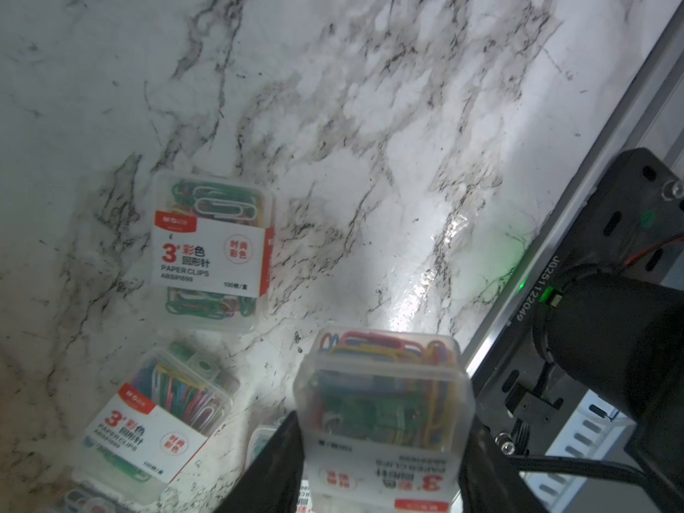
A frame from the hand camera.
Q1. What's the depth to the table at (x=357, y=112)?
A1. Looks like 15.1 centimetres.

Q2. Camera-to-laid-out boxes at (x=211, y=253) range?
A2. Roughly 14.0 centimetres from the viewpoint.

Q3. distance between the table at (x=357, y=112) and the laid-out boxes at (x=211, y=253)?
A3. Roughly 9.7 centimetres.

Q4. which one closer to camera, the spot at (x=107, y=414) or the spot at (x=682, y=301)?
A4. The spot at (x=682, y=301), by the look of it.

